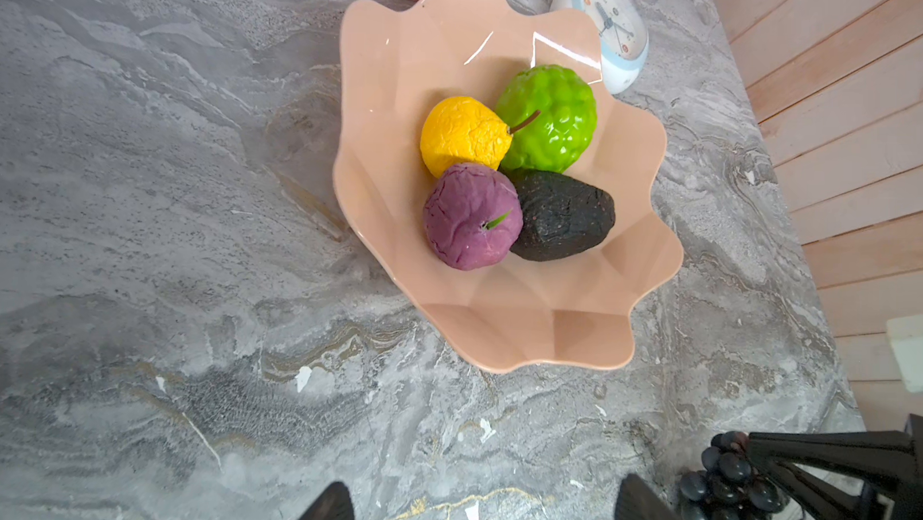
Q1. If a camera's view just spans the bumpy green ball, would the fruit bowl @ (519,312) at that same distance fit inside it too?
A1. no

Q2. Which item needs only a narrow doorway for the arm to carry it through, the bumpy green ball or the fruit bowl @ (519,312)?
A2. the bumpy green ball

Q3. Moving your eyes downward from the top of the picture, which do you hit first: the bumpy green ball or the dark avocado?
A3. the bumpy green ball

